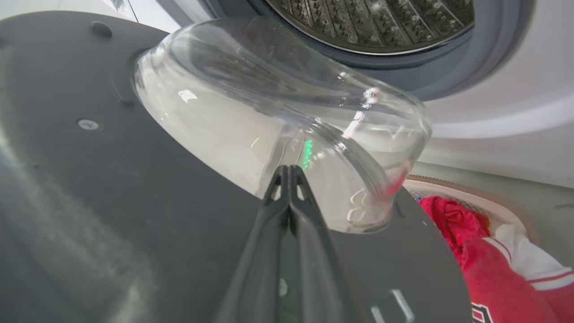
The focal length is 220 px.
1. what is distance of the white boxy washing machine seen at (502, 102) to the camera
I need it in centimeters. Digits only.
23.5
2. How far is pixel (520, 106) away from the white boxy washing machine seen at (502, 102)? I need it in centimeters. Digits only.
1.7
3. how far between pixel (336, 52) and pixel (524, 38)
I need it in centimeters. Digits only.
29.1
